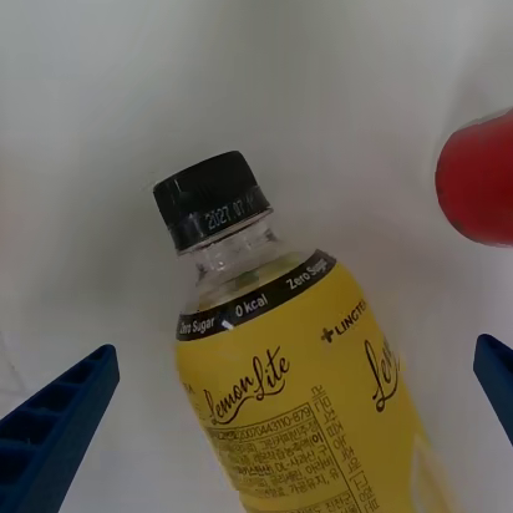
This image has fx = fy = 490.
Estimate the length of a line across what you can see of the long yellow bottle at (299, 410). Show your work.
True size ≈ 6.0 cm
Endpoints: (215, 450), (399, 364)
Apparent size = √((399 - 215)² + (450 - 364)²) = 203 px
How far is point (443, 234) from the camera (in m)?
0.201
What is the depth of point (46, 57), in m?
0.174
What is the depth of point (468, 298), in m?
0.203
